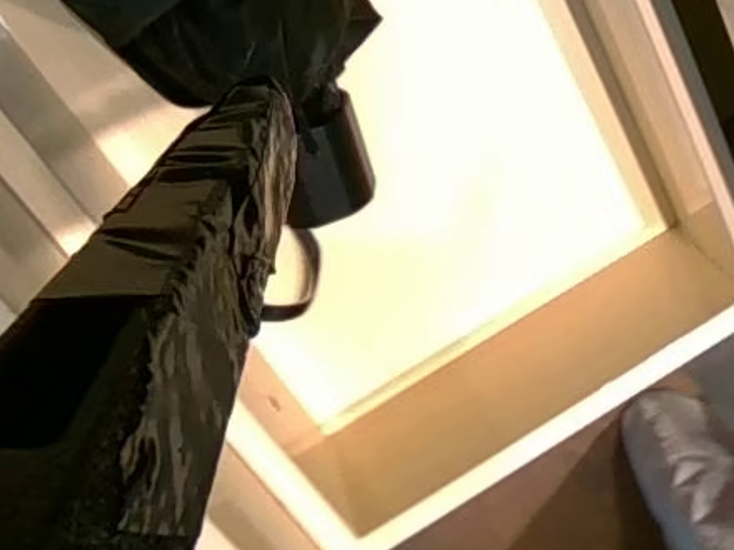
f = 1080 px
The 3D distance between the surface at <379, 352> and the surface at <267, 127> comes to thirty-three centimetres.
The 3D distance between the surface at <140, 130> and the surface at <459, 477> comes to seventeen centimetres.
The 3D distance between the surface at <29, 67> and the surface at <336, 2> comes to ten centimetres.
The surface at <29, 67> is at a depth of thirty-six centimetres.
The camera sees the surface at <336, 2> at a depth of thirty-three centimetres.
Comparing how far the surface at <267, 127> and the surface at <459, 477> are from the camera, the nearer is the surface at <267, 127>.
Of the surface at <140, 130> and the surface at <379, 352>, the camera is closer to the surface at <140, 130>.
